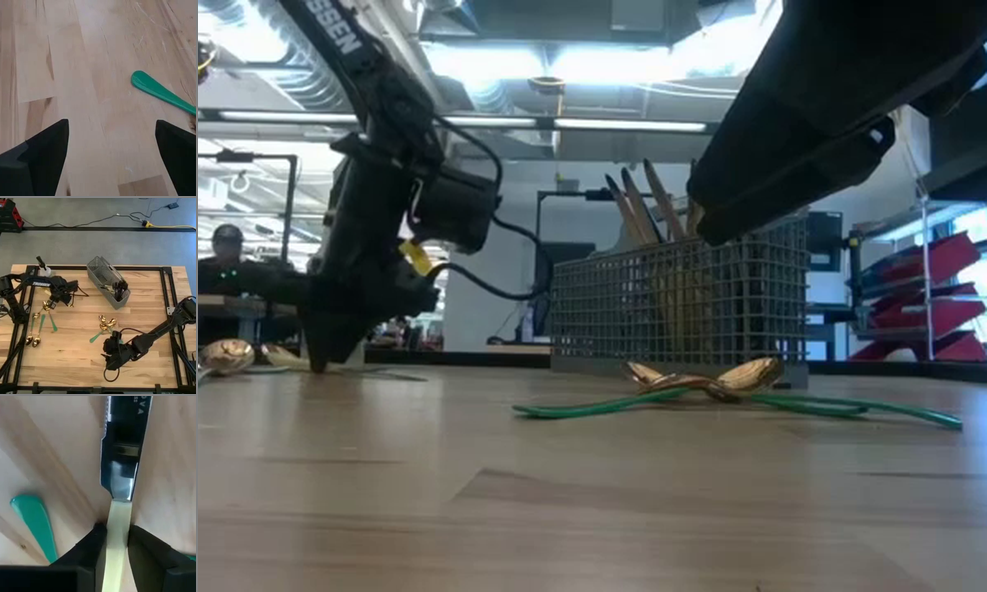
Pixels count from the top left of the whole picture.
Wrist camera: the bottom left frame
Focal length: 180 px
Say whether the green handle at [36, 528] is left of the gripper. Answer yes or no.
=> Yes.
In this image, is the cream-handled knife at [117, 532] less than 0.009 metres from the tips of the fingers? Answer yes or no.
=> No.
